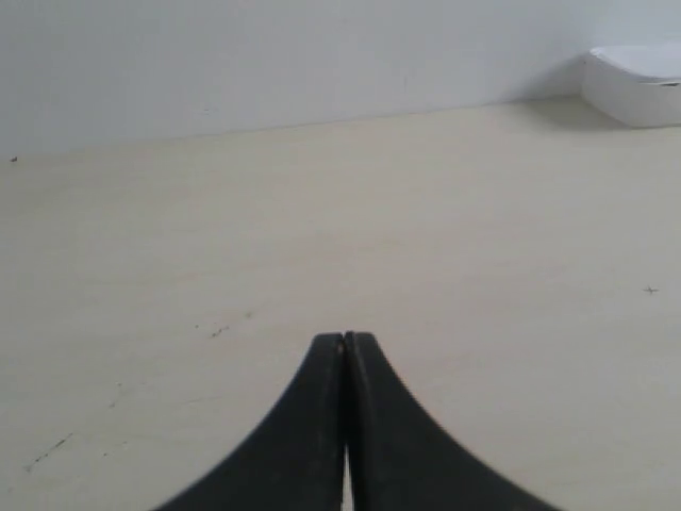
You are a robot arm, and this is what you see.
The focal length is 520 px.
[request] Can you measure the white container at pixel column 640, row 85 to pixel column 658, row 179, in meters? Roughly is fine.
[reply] A straight line from the white container at pixel column 640, row 85 to pixel column 658, row 179 would be 0.14 meters long.
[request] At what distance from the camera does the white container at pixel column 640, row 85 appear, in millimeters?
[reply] The camera sees the white container at pixel column 640, row 85 at a depth of 600 millimeters.
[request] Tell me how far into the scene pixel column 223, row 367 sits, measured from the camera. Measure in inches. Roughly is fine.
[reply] Pixel column 223, row 367 is at a depth of 13 inches.
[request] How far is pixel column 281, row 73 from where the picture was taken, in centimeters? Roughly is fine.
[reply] The estimated depth of pixel column 281, row 73 from the camera is 63 centimeters.
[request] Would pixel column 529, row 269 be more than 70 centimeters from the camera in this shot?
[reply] no
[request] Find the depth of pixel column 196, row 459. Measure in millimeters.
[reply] From where the picture was taken, pixel column 196, row 459 is about 289 millimeters away.
